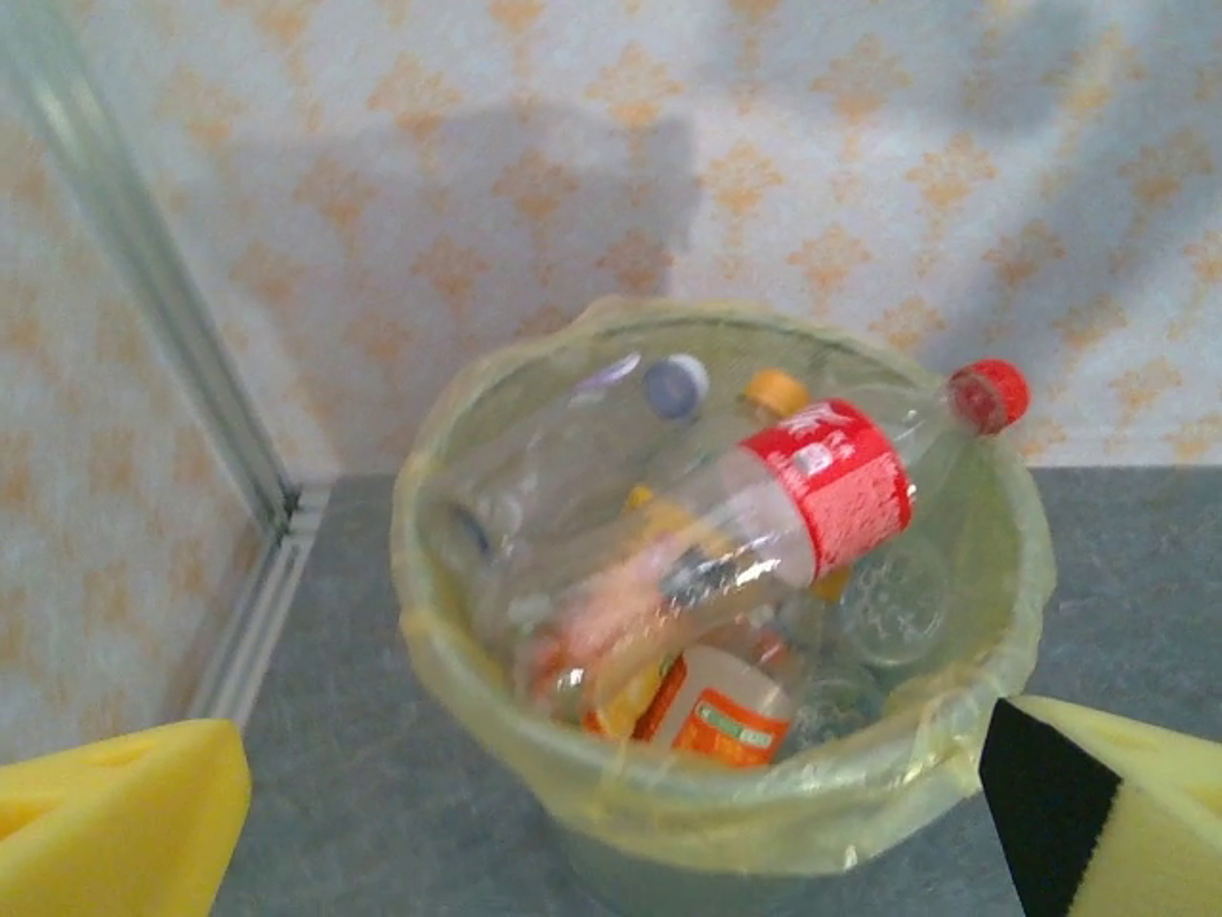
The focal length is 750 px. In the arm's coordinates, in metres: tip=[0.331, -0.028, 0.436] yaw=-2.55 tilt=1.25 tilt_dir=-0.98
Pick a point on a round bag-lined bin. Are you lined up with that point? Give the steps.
Round bag-lined bin: pixel (726, 818)
Where the gripper would land, going straight down: below the picture
Error right in the picture ≈ 0.034 m
Error up in the picture ≈ 0.045 m
Picture right, in the arm's axes = (cos(yaw), sin(yaw)) = (cos(-2.55), sin(-2.55)) = (-0.830, -0.558)
Picture up, in the arm's axes = (-sin(yaw), cos(yaw)) = (0.558, -0.830)
Move = error right × picture right + error up × picture up = 0.034 × (-0.830, -0.558) + 0.045 × (0.558, -0.830) = (-0.003, -0.056) m
Target = tip + move = (0.331, -0.028) + (-0.003, -0.056) = (0.328, -0.084) m
Length of the move = √((-0.003)² + (-0.056)²) = 0.056 m
Lined up (within 0.02 m)? 0.056 ≥ 0.02, so no
